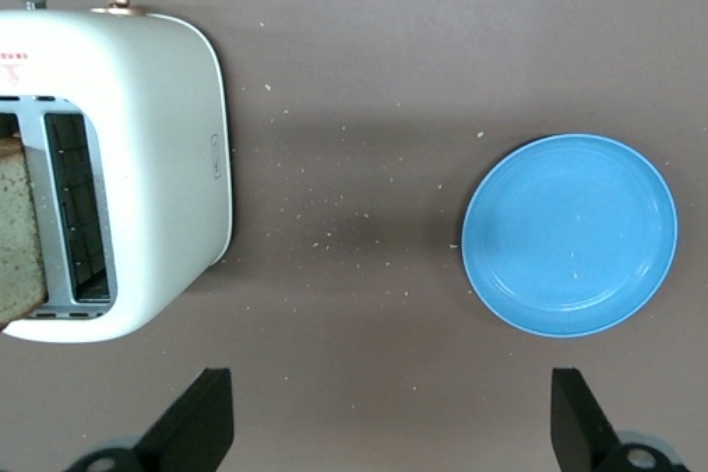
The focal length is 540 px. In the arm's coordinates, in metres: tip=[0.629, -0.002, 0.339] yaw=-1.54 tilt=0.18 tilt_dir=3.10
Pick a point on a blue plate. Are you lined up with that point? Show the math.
Blue plate: at (570, 225)
Where the gripper would land: (421, 144)
Error right in the picture ≈ 0.141 m
Error up in the picture ≈ -0.078 m
Picture right, in the arm's axes = (cos(yaw), sin(yaw)) = (cos(-1.54), sin(-1.54)) = (0.031, -1.000)
Picture up, in the arm's axes = (-sin(yaw), cos(yaw)) = (1.000, 0.031)
Move = error right · picture right + error up · picture up = 0.141 · (0.031, -1.000) + (-0.078) · (1.000, 0.031) = (-0.074, -0.143) m
Goal = tip + move = (0.629, -0.002) + (-0.074, -0.143) = (0.555, -0.145) m
Length of the move = √((-0.074)² + (-0.143)²) = 0.161 m
Lined up (within 0.02 m)? 0.161 ≥ 0.02, so no
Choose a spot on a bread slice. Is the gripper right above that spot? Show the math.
Bread slice: at (11, 288)
Where the gripper would land: (421, 144)
Error right in the picture ≈ -0.251 m
Error up in the picture ≈ -0.047 m
Picture right, in the arm's axes = (cos(yaw), sin(yaw)) = (cos(-1.54), sin(-1.54)) = (0.031, -1.000)
Picture up, in the arm's axes = (-sin(yaw), cos(yaw)) = (1.000, 0.031)
Move = error right · picture right + error up · picture up = -0.251 · (0.031, -1.000) + (-0.047) · (1.000, 0.031) = (-0.055, 0.250) m
Goal = tip + move = (0.629, -0.002) + (-0.055, 0.250) = (0.574, 0.248) m
Length of the move = √((-0.055)² + 0.250²) = 0.256 m
Lined up (within 0.02 m)? 0.256 ≥ 0.02, so no
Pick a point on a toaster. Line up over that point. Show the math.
Toaster: at (111, 92)
Where the gripper would land: (421, 144)
Error right in the picture ≈ -0.184 m
Error up in the picture ≈ 0.069 m
Picture right, in the arm's axes = (cos(yaw), sin(yaw)) = (cos(-1.54), sin(-1.54)) = (0.031, -1.000)
Picture up, in the arm's axes = (-sin(yaw), cos(yaw)) = (1.000, 0.031)
Move = error right · picture right + error up · picture up = -0.184 · (0.031, -1.000) + 0.069 · (1.000, 0.031) = (0.063, 0.186) m
Goal = tip + move = (0.629, -0.002) + (0.063, 0.186) = (0.692, 0.184) m
Length of the move = √(0.063² + 0.186²) = 0.196 m
Lined up to begin with (within 0.02 m)? 0.196 ≥ 0.02, so no
